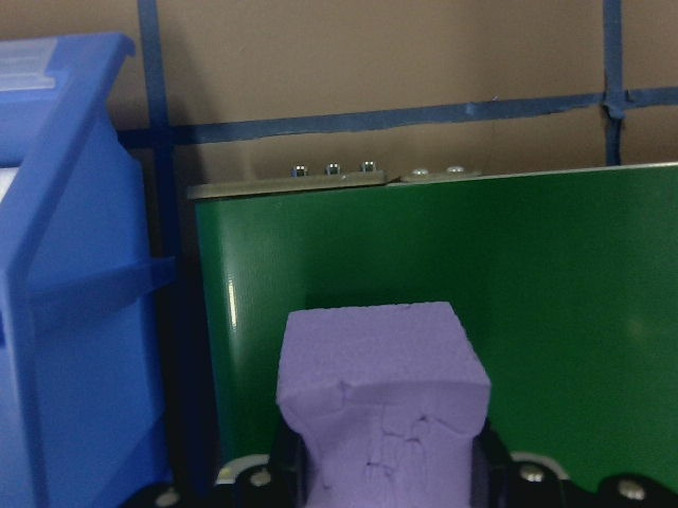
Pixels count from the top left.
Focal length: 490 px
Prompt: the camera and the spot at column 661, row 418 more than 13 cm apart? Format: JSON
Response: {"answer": true}

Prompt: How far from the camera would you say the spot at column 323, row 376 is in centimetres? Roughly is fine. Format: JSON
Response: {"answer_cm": 13}

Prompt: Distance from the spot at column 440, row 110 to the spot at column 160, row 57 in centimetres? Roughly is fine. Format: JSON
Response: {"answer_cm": 15}

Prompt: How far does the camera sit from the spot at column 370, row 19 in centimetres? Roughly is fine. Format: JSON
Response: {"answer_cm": 26}

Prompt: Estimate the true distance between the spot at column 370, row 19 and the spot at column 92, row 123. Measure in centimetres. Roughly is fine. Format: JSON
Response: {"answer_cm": 15}

